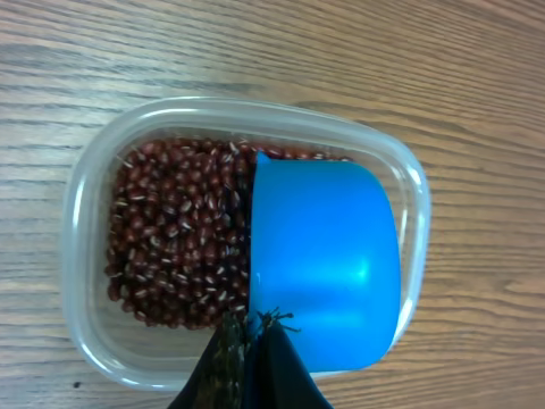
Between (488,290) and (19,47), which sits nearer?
(19,47)

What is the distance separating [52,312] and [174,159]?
110 millimetres

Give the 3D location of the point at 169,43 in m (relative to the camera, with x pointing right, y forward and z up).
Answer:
(-0.055, 0.195, 0.087)

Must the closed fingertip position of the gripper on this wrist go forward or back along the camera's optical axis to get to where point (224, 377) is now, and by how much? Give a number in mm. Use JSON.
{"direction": "back", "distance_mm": 33}

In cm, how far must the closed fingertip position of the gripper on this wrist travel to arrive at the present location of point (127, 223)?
9.6

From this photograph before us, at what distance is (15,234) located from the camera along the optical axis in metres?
0.18

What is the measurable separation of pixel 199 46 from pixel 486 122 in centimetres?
22.1

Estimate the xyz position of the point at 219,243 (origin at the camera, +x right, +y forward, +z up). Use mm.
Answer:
(-25, 171, -18)

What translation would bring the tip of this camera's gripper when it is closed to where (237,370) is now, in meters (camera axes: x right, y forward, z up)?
(-0.002, -0.030, 0.005)

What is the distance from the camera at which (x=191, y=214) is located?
0.550 feet

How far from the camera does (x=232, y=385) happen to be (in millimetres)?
60

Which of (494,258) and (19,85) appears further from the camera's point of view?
(494,258)

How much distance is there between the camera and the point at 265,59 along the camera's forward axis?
21.5cm

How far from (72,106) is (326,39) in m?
0.15

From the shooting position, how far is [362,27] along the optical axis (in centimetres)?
23.6

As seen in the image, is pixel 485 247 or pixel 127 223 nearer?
pixel 127 223

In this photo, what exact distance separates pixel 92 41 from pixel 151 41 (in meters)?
0.03

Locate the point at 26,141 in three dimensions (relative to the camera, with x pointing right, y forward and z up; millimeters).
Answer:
(-122, 177, 31)

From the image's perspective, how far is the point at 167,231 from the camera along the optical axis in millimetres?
164

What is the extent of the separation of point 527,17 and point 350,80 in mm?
165

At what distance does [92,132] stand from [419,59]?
0.21 metres

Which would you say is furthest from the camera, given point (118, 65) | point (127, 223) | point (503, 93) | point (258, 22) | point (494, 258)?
point (494, 258)

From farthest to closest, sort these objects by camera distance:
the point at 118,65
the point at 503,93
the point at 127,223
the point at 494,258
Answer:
the point at 494,258 → the point at 503,93 → the point at 118,65 → the point at 127,223

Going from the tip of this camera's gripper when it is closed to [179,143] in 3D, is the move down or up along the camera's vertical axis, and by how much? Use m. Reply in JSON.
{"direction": "up", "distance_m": 0.063}

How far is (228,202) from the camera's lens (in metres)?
0.17

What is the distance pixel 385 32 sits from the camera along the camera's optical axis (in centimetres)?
24.2

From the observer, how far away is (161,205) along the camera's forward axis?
0.542 ft
